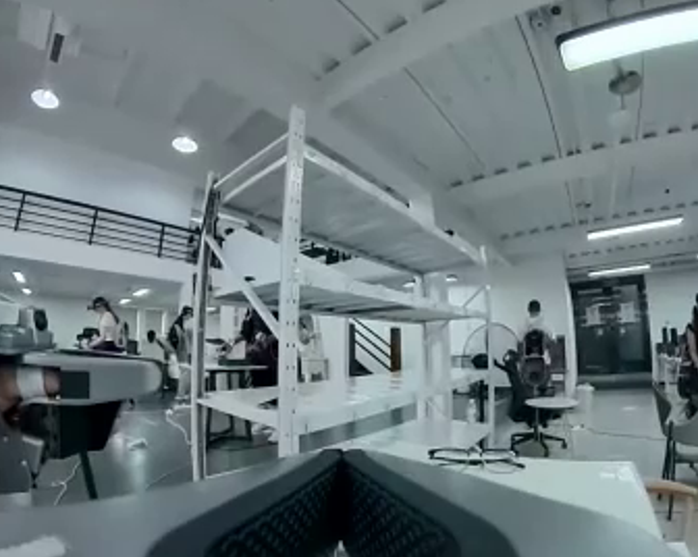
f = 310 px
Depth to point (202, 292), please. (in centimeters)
Approx. 122.2cm.

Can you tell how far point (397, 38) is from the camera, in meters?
Approx. 1.503m.

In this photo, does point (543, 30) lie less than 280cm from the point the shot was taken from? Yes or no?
Yes.

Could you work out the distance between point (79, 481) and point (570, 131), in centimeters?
Approx. 447.3cm.

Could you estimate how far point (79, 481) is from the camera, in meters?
Approx. 1.409m.

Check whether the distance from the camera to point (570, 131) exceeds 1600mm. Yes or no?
Yes.

